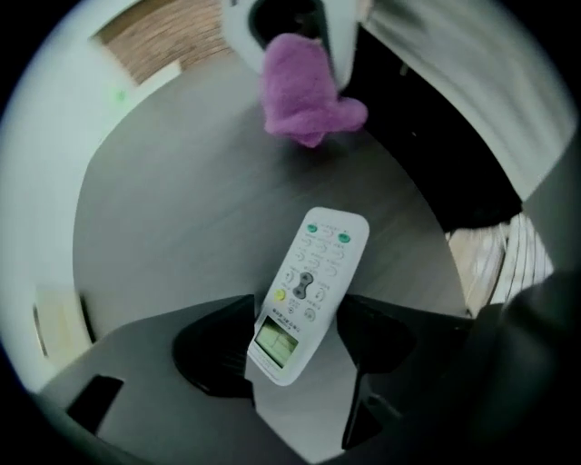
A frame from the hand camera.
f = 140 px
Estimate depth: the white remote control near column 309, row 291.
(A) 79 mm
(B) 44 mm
A
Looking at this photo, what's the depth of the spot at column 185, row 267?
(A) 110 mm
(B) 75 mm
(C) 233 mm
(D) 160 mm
A
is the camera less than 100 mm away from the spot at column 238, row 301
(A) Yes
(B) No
A
